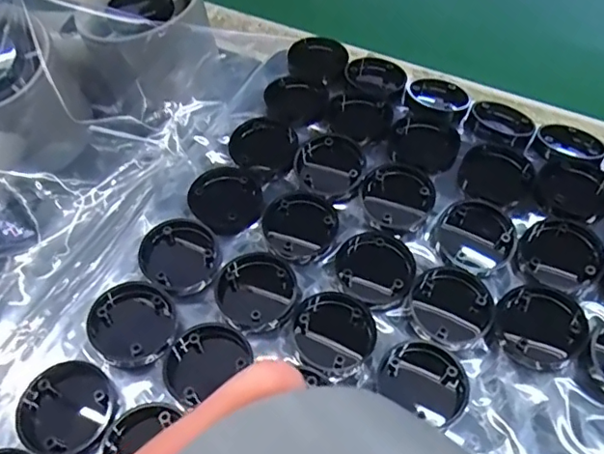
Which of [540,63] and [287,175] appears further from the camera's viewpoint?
[540,63]

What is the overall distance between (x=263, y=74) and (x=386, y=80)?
0.06 meters

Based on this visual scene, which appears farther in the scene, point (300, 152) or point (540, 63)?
point (540, 63)

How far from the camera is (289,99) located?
0.864 feet

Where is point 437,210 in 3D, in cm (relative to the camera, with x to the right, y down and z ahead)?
(5.5, -0.7, 22.2)

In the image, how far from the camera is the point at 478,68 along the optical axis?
1387 millimetres

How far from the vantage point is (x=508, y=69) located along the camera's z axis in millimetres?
1391

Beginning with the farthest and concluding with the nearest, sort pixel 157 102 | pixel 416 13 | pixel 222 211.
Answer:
pixel 416 13 → pixel 157 102 → pixel 222 211

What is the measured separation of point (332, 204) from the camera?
23.4cm

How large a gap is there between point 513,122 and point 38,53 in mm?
214

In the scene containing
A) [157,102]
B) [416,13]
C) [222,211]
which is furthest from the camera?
[416,13]

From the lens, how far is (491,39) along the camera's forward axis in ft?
4.49

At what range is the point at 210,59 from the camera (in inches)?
10.27

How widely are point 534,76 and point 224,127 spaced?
53.11 inches

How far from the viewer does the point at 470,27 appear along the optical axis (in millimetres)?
1359

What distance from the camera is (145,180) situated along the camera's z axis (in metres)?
0.24

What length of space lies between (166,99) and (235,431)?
0.695 feet

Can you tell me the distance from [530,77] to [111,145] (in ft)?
4.54

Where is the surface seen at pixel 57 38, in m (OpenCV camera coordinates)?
(-0.120, -0.093, 0.270)

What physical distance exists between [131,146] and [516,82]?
1.35 m

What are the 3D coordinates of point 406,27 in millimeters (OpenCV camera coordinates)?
(254, -483, 1333)

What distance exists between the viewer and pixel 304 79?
27.0cm

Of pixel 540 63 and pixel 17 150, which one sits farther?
pixel 540 63
